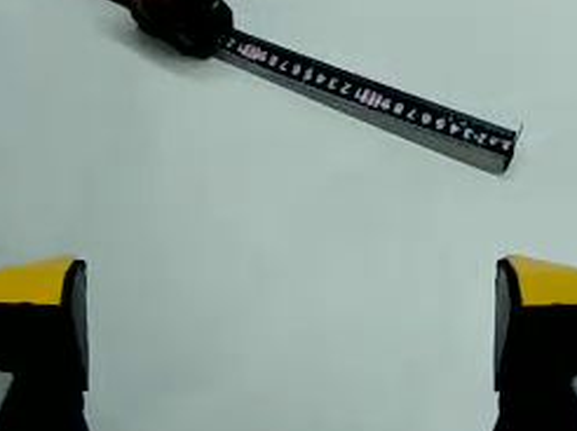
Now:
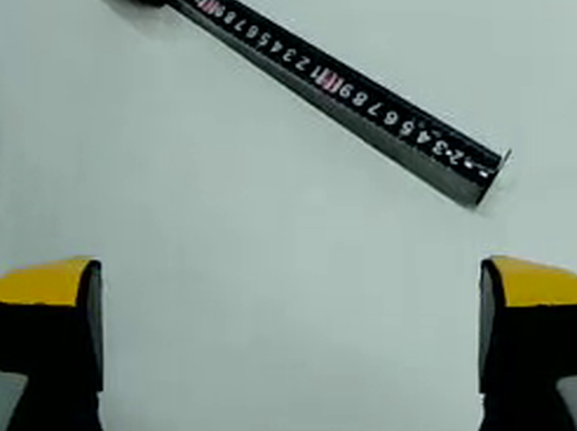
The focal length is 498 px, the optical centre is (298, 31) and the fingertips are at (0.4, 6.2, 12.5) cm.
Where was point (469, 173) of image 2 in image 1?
[494, 148]
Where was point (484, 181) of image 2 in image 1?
[507, 152]
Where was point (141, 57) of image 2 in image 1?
[186, 102]
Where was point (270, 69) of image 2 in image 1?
[317, 96]
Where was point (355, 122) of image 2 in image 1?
[398, 127]
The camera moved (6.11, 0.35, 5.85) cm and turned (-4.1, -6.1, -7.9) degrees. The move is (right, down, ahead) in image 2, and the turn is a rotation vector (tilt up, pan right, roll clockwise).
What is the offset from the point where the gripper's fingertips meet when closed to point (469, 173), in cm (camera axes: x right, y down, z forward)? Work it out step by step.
Match in image 1: (494, 148)
Lens distortion: too large to triangulate
Depth: about 21.7 cm
Right of the camera: about 8.0 cm
Down from the camera: about 6.7 cm
From the fingertips = (right, down, depth) - fingertips = (8.0, 6.7, 21.7) - (0.4, 6.2, 12.5) = (7.6, 0.5, 9.2) cm
Between the fingers? no
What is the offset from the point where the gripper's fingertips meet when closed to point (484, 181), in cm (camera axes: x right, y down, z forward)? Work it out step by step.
Match in image 1: (507, 152)
Lens distortion: too large to triangulate
Depth: about 21.3 cm
Right of the camera: about 8.7 cm
Down from the camera: about 7.0 cm
From the fingertips = (right, down, depth) - fingertips = (8.7, 7.0, 21.3) - (0.4, 6.2, 12.5) = (8.3, 0.8, 8.8) cm
Between the fingers? no
